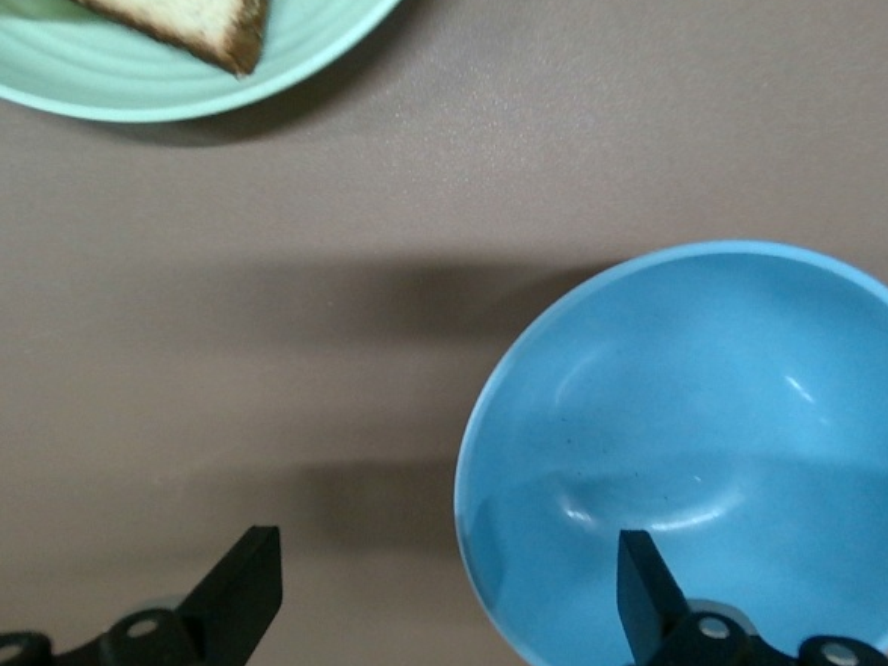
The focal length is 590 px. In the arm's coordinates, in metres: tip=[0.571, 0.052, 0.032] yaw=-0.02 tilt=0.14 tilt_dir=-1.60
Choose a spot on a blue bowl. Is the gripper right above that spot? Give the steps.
Blue bowl: at (743, 402)
Spot straight below the gripper: (458, 470)
Gap right in the picture ≈ 0.091 m
Gap up in the picture ≈ 0.030 m
Picture right, in the arm's axes = (cos(yaw), sin(yaw)) = (cos(-0.02), sin(-0.02)) = (1.000, -0.020)
Picture up, in the arm's axes = (-sin(yaw), cos(yaw)) = (0.020, 1.000)
Move = gap right · picture right + gap up · picture up = 0.091 · (1.000, -0.020) + 0.030 · (0.020, 1.000) = (0.092, 0.028) m
New position = tip + move = (0.571, 0.052) + (0.092, 0.028) = (0.663, 0.080) m
Length of the move = √(0.092² + 0.028²) = 0.096 m
Lined up (within 0.02 m)? 0.096 ≥ 0.02, so no
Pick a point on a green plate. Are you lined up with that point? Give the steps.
Green plate: at (71, 62)
Spot straight below the gripper: (458, 470)
Gap right in the picture ≈ -0.107 m
Gap up in the picture ≈ 0.135 m
Picture right, in the arm's axes = (cos(yaw), sin(yaw)) = (cos(-0.02), sin(-0.02)) = (1.000, -0.020)
Picture up, in the arm's axes = (-sin(yaw), cos(yaw)) = (0.020, 1.000)
Move = gap right · picture right + gap up · picture up = -0.107 · (1.000, -0.020) + 0.135 · (0.020, 1.000) = (-0.104, 0.137) m
New position = tip + move = (0.571, 0.052) + (-0.104, 0.137) = (0.467, 0.189) m
Length of the move = √((-0.104)² + 0.137²) = 0.172 m
Lined up (within 0.02 m)? 0.172 ≥ 0.02, so no
